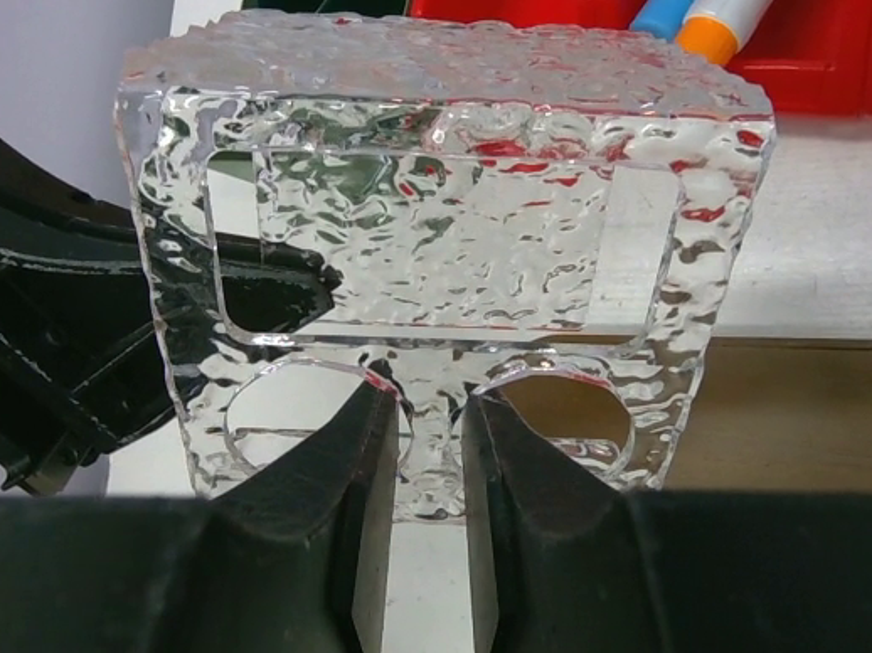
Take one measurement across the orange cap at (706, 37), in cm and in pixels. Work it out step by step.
Actual size ≈ 2.7 cm
Endpoints: (683, 27), (737, 52)
Size in pixels = √((737 − 683)² + (52 − 27)²) = 60 px
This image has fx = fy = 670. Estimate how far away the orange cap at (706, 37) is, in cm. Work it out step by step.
Depth = focal length × actual size ÷ size in pixels = 670 × 2.7 ÷ 60 = 30.2 cm
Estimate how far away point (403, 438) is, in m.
0.14
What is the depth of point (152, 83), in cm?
9.8
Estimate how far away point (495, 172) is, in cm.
10.6
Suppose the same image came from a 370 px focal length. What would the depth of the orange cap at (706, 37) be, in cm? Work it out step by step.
Depth = focal length × actual size ÷ size in pixels = 370 × 2.7 ÷ 60 = 16.7 cm
